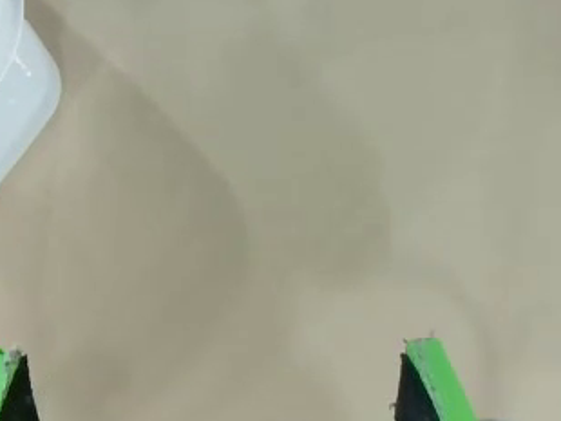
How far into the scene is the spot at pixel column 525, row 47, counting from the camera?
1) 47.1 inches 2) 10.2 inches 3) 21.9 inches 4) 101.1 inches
2

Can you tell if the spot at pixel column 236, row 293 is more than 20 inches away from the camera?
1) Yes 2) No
2

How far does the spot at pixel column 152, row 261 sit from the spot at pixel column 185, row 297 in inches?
0.8 inches

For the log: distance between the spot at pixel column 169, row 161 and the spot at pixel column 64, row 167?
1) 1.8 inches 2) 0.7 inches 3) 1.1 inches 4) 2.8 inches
1

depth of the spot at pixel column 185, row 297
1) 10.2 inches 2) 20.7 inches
1

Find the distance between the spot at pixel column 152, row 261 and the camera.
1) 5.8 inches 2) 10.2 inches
2

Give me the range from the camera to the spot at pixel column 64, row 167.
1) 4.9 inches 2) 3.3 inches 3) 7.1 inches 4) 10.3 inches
4

